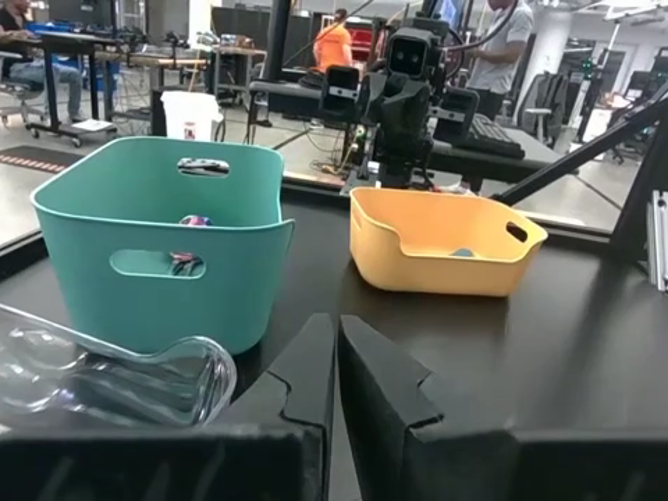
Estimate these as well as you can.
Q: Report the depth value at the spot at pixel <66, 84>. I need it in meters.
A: 4.274 m.
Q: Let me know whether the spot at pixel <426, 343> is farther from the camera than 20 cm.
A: Yes.
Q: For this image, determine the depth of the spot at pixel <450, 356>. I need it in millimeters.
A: 403 mm.
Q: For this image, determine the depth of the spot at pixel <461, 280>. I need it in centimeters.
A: 49.8 cm.
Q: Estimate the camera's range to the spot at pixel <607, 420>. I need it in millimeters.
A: 354 mm.
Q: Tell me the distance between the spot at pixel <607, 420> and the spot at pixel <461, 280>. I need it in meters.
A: 0.186 m.
